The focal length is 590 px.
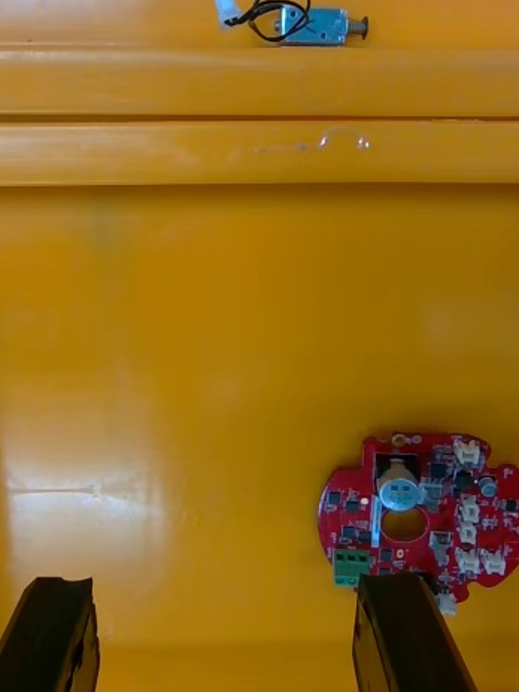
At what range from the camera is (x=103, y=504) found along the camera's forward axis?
0.832ft

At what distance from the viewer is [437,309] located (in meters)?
0.228

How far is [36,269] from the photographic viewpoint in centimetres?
21.1

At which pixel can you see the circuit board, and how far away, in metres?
(431, 522), 0.253 metres

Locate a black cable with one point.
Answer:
(279, 0)

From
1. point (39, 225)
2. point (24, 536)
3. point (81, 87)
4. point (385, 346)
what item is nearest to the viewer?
point (81, 87)

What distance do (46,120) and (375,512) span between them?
0.197m

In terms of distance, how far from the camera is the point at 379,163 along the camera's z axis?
0.472 feet

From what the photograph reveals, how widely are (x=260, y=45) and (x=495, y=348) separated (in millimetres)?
145

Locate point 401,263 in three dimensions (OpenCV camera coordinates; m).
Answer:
(0.053, -0.031, 0.220)

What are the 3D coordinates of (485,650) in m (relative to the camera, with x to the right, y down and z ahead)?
(0.113, 0.152, 0.302)

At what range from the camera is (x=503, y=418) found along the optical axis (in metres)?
0.249

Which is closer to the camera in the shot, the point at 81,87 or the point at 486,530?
the point at 81,87

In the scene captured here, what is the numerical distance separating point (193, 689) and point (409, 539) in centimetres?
13.9

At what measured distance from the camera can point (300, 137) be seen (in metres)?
0.141

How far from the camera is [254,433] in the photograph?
0.244 meters

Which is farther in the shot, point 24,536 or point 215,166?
point 24,536

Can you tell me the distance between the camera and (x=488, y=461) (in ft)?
0.846

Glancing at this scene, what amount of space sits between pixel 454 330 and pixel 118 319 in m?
0.130
